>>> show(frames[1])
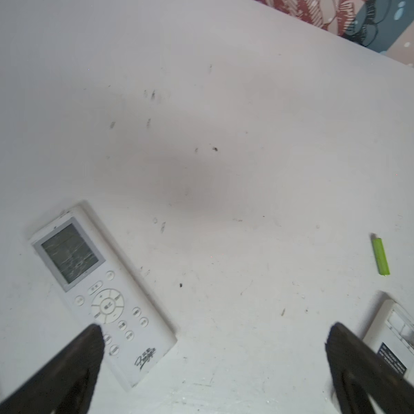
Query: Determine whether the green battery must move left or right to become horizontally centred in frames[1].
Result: Left.
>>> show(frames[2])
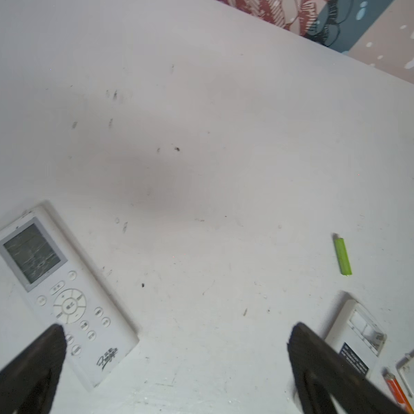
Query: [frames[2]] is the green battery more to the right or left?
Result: Right.
